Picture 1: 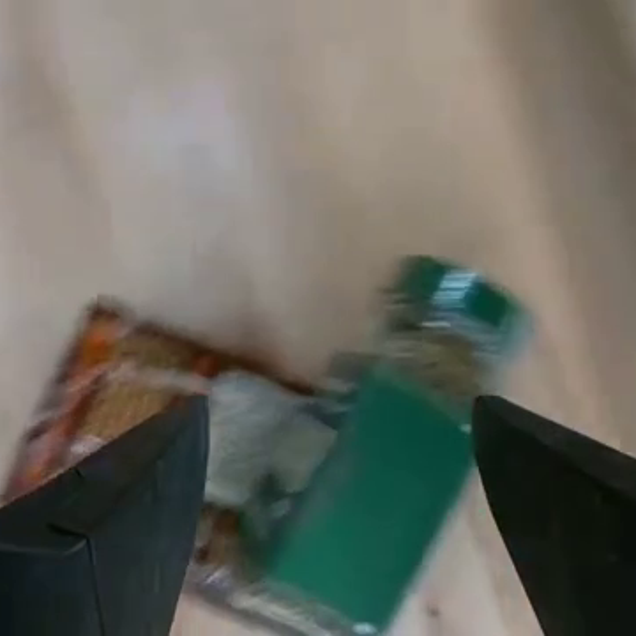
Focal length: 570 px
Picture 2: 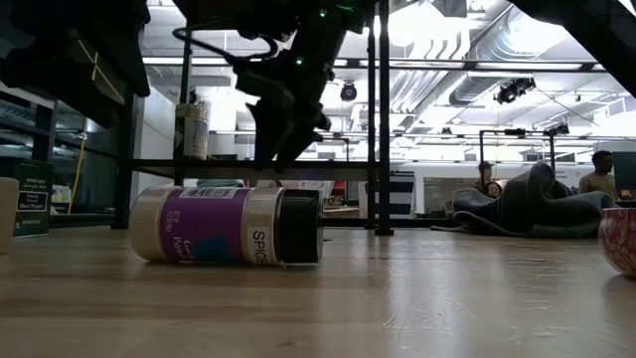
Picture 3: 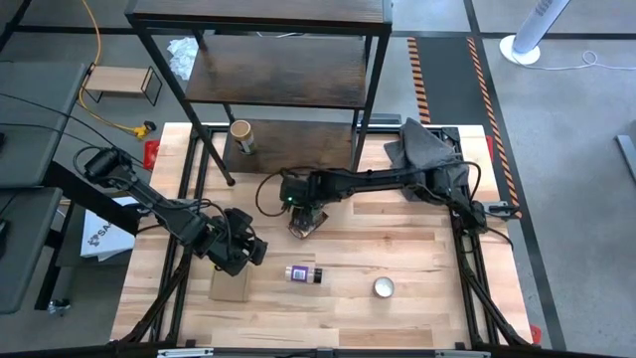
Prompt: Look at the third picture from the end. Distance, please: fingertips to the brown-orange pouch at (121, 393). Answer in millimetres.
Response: approx. 97 mm

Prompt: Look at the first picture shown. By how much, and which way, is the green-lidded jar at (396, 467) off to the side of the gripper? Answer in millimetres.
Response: 18 mm right

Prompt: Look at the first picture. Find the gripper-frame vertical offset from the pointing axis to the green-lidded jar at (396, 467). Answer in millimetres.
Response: 33 mm down

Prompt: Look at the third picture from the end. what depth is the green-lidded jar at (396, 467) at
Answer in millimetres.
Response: approx. 150 mm

